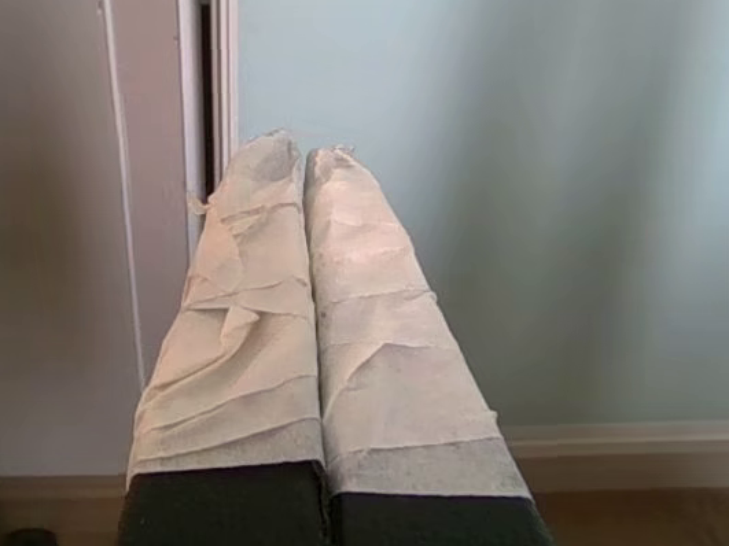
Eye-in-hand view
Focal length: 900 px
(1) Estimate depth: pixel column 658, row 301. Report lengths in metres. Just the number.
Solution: 0.846
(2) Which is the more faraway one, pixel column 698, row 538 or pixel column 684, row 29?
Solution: pixel column 698, row 538
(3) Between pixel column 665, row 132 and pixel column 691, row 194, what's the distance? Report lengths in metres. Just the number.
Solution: 0.070
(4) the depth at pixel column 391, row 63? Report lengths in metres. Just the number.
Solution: 0.655
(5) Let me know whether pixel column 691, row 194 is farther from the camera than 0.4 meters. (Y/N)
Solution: Y
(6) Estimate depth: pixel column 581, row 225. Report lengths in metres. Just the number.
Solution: 0.780
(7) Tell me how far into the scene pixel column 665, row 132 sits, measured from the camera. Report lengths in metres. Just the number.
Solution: 0.734
